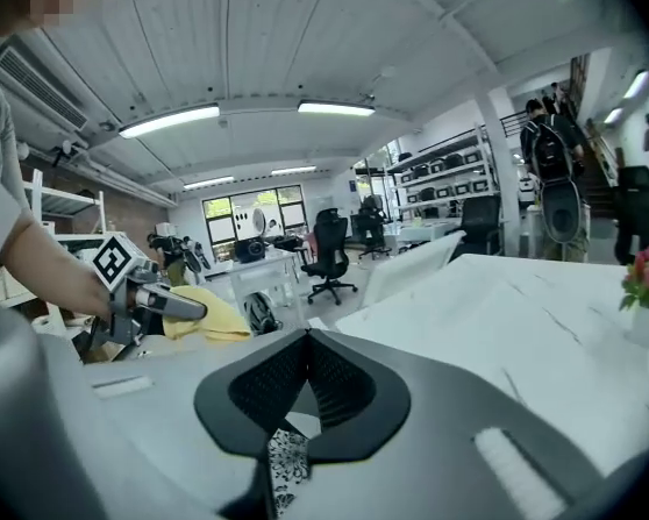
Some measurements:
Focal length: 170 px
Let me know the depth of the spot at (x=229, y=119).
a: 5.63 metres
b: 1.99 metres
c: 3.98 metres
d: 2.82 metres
b
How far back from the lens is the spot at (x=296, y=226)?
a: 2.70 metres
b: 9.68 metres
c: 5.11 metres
c
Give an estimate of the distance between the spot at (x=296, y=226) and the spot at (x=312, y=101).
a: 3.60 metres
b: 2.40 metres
a
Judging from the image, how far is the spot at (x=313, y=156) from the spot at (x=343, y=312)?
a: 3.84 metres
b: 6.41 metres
a
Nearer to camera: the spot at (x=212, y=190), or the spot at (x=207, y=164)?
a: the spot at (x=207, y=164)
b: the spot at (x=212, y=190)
a
